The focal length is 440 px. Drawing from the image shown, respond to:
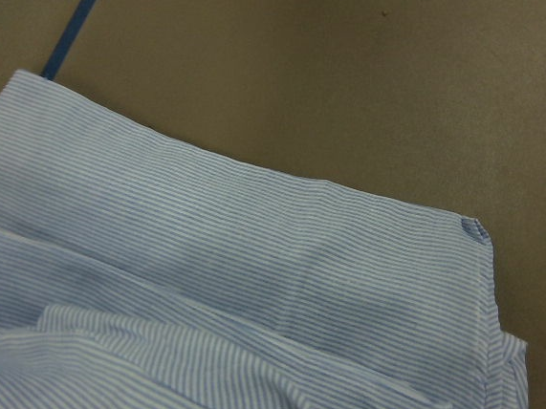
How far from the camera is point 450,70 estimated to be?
256 mm

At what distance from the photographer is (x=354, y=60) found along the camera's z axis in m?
0.263

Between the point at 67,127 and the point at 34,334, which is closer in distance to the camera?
the point at 34,334

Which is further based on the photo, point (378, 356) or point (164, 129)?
point (164, 129)

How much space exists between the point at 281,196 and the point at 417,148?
8.0 centimetres

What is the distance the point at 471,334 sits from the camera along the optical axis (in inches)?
8.28

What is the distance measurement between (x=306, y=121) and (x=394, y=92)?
5.4 cm

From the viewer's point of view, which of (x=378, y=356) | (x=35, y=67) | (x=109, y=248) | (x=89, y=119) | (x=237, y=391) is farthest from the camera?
(x=35, y=67)

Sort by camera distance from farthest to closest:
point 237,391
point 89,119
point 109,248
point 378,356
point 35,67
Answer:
point 35,67
point 89,119
point 109,248
point 378,356
point 237,391

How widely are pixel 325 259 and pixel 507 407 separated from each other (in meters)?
0.109

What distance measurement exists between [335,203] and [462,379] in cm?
10.6

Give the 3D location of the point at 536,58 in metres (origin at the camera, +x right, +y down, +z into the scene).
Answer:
(0.151, -0.084, 0.252)

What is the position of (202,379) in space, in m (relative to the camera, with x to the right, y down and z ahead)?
(-0.029, 0.072, 0.181)

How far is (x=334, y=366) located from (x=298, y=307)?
1.32 inches

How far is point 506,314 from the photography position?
0.220 meters

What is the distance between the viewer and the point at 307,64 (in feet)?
0.871

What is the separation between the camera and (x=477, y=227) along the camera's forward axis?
8.96 inches

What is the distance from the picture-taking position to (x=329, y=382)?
0.658 ft

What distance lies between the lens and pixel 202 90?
0.880ft

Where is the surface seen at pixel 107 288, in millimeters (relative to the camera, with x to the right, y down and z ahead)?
(-83, 42, 223)

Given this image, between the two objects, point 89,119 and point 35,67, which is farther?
point 35,67

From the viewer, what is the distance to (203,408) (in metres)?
0.174

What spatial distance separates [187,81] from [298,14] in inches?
3.15
